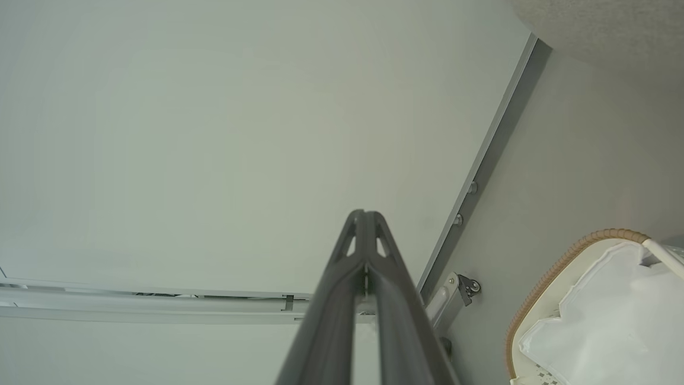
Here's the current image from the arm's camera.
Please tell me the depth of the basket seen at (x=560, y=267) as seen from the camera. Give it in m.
0.368 m
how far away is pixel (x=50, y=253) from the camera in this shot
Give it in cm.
71.5 cm
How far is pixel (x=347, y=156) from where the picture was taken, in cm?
66.5 cm
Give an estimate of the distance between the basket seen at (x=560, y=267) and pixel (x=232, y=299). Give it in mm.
803 mm
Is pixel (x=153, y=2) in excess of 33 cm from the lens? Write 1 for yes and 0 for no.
1
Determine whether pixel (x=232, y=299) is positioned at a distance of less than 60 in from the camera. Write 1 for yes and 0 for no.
1
